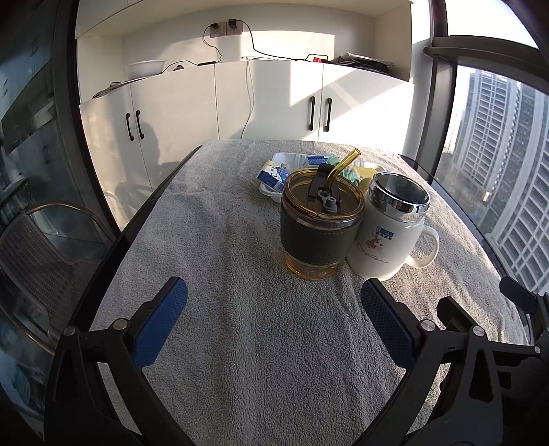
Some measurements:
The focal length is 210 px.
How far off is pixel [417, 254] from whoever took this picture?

0.282 m.

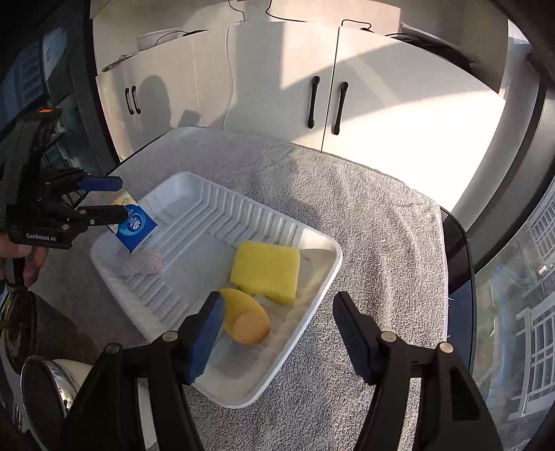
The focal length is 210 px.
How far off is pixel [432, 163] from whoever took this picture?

0.366 m.

